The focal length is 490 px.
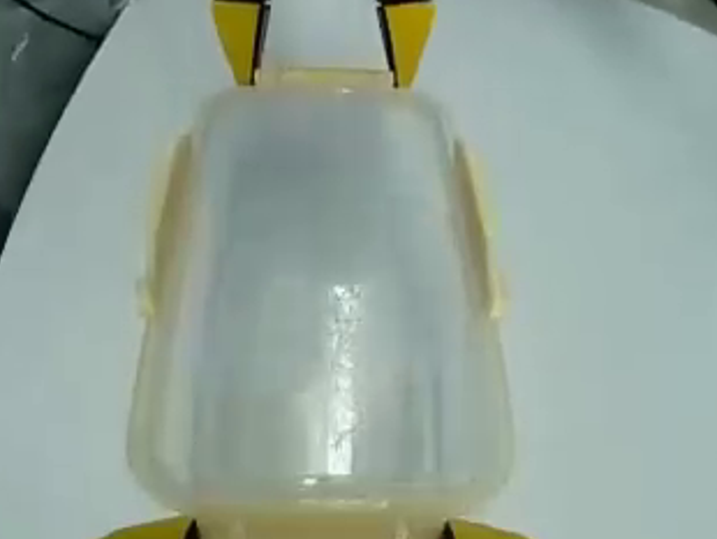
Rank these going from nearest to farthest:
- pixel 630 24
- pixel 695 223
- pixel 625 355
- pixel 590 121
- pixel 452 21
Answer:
pixel 625 355
pixel 695 223
pixel 590 121
pixel 452 21
pixel 630 24

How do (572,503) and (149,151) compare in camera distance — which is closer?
(572,503)

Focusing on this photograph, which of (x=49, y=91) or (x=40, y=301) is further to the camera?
(x=49, y=91)

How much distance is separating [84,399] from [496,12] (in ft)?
1.711

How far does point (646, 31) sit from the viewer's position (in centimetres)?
52.8

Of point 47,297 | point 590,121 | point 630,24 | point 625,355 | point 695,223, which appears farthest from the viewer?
point 630,24

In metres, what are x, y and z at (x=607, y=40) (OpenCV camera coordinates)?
(0.302, -0.272, 0.482)

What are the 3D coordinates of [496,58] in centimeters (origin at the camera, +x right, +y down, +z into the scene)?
(13.2, -19.6, 41.5)

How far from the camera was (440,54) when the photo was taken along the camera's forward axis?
405 mm

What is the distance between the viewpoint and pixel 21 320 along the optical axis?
23.6 cm

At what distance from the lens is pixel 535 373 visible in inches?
10.20

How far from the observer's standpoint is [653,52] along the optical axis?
0.497 meters

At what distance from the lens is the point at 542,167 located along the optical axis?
344 mm

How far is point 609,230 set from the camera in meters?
0.322

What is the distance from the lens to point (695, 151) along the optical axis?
0.398 metres

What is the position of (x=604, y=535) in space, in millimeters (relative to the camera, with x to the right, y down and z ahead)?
(139, 143, 214)

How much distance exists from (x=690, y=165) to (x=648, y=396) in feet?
0.845

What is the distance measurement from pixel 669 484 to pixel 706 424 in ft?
0.182

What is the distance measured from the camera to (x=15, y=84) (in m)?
0.320

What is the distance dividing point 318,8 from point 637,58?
14.76 inches

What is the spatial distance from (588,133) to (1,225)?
48.3cm

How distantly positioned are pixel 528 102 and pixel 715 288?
8.64 inches
